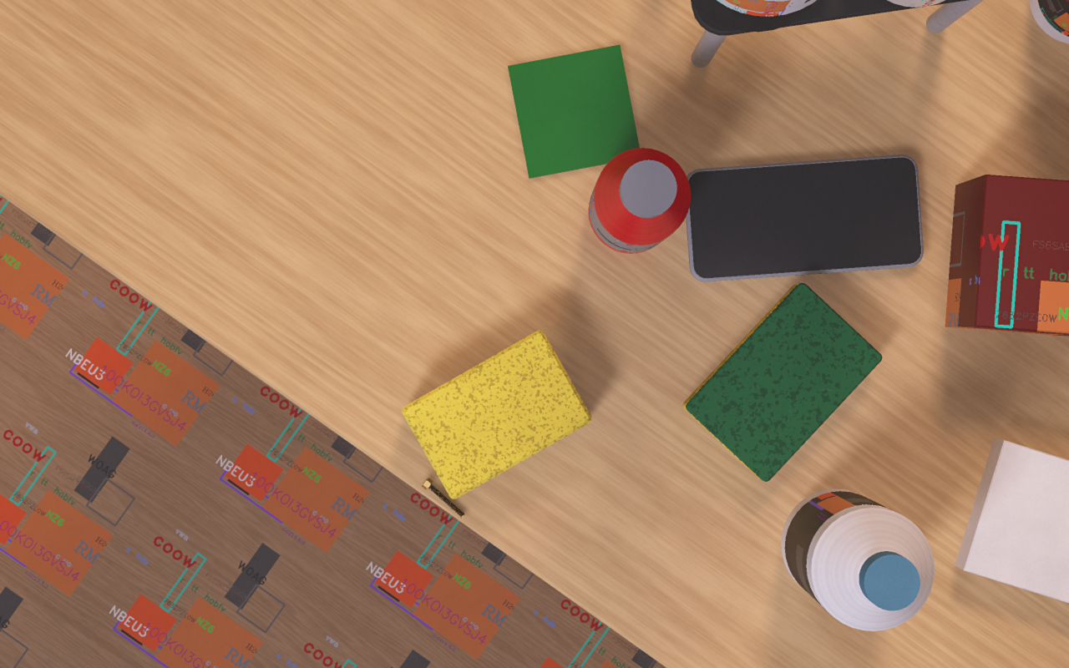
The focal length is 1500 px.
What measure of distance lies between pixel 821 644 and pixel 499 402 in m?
0.258

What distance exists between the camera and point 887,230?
0.942 metres

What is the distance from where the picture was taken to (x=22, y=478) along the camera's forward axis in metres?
1.676

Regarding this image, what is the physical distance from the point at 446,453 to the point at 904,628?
31.1 centimetres

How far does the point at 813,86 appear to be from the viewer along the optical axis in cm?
95.0

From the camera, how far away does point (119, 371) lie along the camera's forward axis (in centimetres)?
167.6

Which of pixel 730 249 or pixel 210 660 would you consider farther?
pixel 210 660

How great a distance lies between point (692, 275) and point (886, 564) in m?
0.234

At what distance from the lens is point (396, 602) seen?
5.498ft

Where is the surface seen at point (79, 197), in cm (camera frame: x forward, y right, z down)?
(95.0, -28.7, -8.6)

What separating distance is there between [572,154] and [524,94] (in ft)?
0.157

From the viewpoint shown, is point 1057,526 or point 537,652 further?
point 537,652

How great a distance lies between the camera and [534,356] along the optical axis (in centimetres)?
91.2

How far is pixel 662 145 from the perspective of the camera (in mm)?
950

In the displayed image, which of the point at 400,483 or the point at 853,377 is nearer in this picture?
the point at 853,377

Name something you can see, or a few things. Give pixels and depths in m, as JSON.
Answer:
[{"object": "tile", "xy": [573, 110], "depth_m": 0.947}, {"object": "phone", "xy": [804, 218], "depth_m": 0.942}]

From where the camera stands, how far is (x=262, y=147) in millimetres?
950

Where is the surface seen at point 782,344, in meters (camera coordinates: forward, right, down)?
(0.926, 0.153, 0.006)
